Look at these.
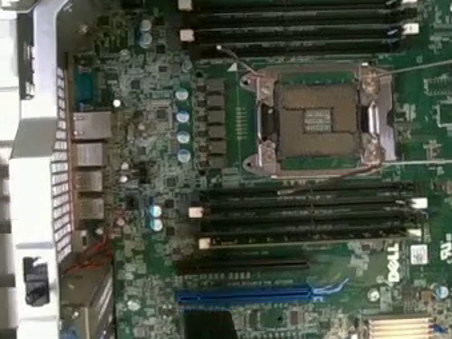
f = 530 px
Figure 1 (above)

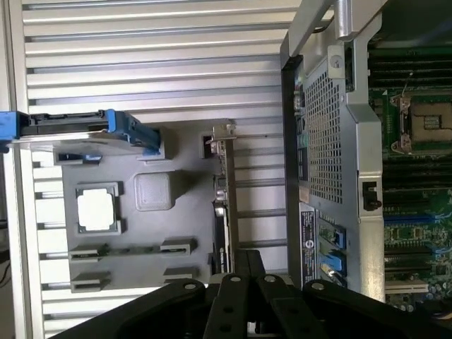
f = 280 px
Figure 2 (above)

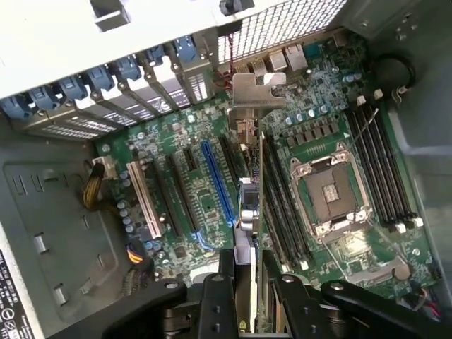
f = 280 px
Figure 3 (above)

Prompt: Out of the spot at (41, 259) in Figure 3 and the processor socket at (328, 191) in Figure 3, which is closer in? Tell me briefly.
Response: The spot at (41, 259) in Figure 3 is nearer.

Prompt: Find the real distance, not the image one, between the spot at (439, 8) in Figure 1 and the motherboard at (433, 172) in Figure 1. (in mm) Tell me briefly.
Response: Close to 112 millimetres.

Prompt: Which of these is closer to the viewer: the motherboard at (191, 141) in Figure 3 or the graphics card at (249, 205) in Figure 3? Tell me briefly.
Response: Looks like the graphics card.

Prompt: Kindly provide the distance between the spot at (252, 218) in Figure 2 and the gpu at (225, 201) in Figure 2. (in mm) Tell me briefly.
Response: About 91 millimetres, straight-line.

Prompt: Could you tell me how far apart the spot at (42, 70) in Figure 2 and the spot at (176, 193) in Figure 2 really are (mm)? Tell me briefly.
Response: It comes to 270 millimetres.

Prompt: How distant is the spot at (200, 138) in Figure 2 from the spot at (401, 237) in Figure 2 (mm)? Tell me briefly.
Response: Just about 273 millimetres.

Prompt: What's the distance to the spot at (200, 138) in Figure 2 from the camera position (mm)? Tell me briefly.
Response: The camera is 311 millimetres from the spot at (200, 138) in Figure 2.

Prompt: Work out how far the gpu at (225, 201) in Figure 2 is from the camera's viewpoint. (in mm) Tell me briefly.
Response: Around 280 millimetres.

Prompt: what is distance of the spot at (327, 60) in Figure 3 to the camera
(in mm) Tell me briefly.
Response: 308 millimetres, roughly.

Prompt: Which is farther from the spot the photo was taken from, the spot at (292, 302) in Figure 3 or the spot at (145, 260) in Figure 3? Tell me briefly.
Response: the spot at (145, 260) in Figure 3

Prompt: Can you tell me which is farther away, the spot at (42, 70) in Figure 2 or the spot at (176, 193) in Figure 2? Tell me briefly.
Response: I'd go with the spot at (42, 70) in Figure 2.

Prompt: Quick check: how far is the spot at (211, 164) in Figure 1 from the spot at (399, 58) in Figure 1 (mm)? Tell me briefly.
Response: Best guess: 147 millimetres.

